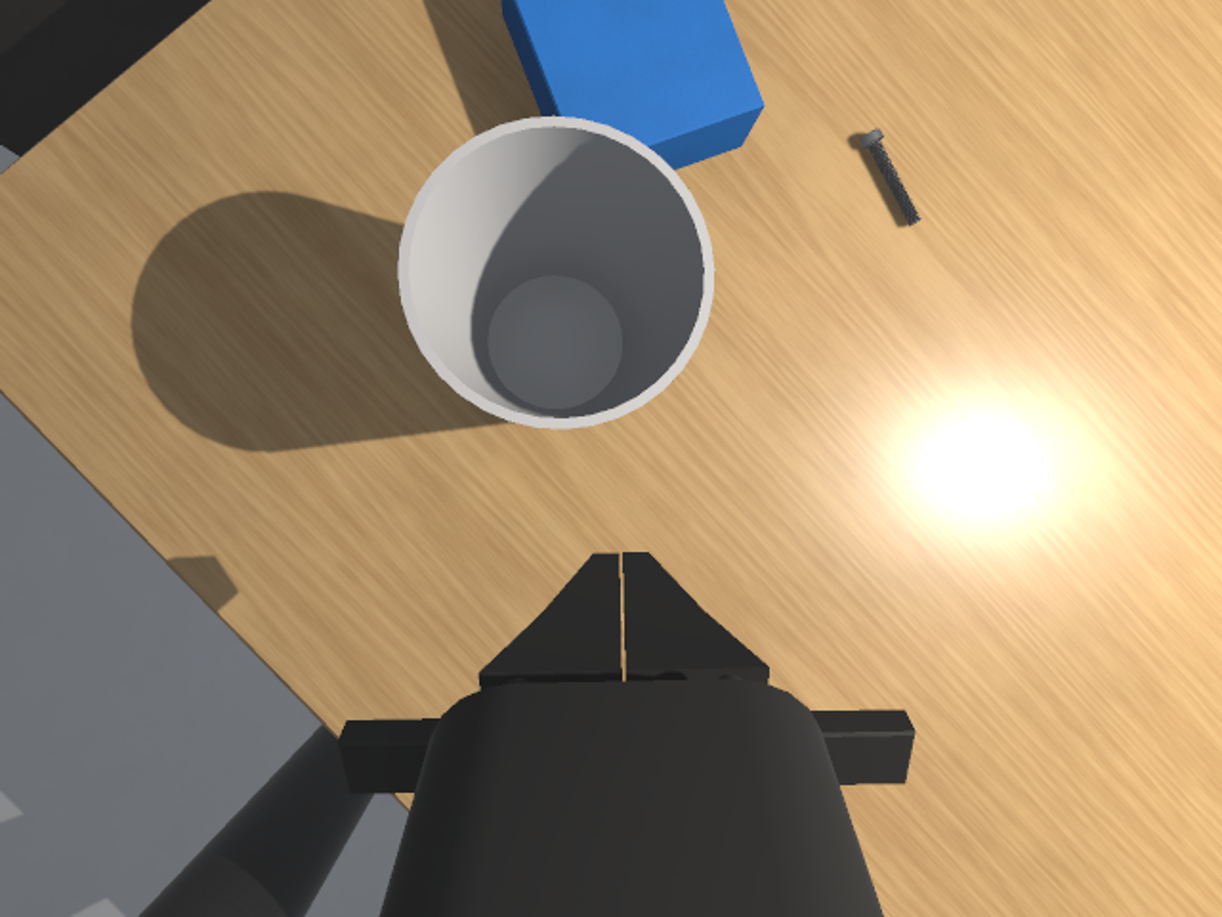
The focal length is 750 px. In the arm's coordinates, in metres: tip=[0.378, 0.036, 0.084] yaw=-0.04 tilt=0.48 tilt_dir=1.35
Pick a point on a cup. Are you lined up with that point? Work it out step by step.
Cup: pixel (556, 272)
Where the gripper would land: (590, 537)
Offset right in the picture ≈ -0.012 m
Offset up in the picture ≈ 0.110 m
Picture right, in the arm's axes = (cos(yaw), sin(yaw)) = (cos(-0.04), sin(-0.04)) = (0.999, -0.040)
Picture up, in the arm's axes = (-sin(yaw), cos(yaw)) = (0.040, 0.999)
Move = offset right × picture right + offset up × picture up = -0.012 × (0.999, -0.040) + 0.110 × (0.040, 0.999) = (-0.008, 0.110) m
Goal = tip + move = (0.378, 0.036) + (-0.008, 0.110) = (0.370, 0.146) m
Distance to move = √((-0.008)² + 0.110²) = 0.110 m
Lined up (within 0.02 m)? 0.110 ≥ 0.02, so no
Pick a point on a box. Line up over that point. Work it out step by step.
Box: pixel (640, 71)
Where the gripper would land: (590, 537)
Offset right in the picture ≈ 0.021 m
Offset up in the picture ≈ 0.179 m
Picture right, in the arm's axes = (cos(yaw), sin(yaw)) = (cos(-0.04), sin(-0.04)) = (0.999, -0.040)
Picture up, in the arm's axes = (-sin(yaw), cos(yaw)) = (0.040, 0.999)
Move = offset right × picture right + offset up × picture up = 0.021 × (0.999, -0.040) + 0.179 × (0.040, 0.999) = (0.028, 0.178) m
Goal = tip + move = (0.378, 0.036) + (0.028, 0.178) = (0.406, 0.214) m
Distance to move = √(0.028² + 0.178²) = 0.180 m
Already lined up (within 0.02 m)? 0.180 ≥ 0.02, so no
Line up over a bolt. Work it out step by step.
Bolt: pixel (890, 174)
Where the gripper would land: (590, 537)
Offset right in the picture ≈ 0.133 m
Offset up in the picture ≈ 0.153 m
Picture right, in the arm's axes = (cos(yaw), sin(yaw)) = (cos(-0.04), sin(-0.04)) = (0.999, -0.040)
Picture up, in the arm's axes = (-sin(yaw), cos(yaw)) = (0.040, 0.999)
Move = offset right × picture right + offset up × picture up = 0.133 × (0.999, -0.040) + 0.153 × (0.040, 0.999) = (0.139, 0.148) m
Goal = tip + move = (0.378, 0.036) + (0.139, 0.148) = (0.517, 0.184) m
Distance to move = √(0.139² + 0.148²) = 0.203 m
Already lined up (within 0.02 m)? 0.203 ≥ 0.02, so no
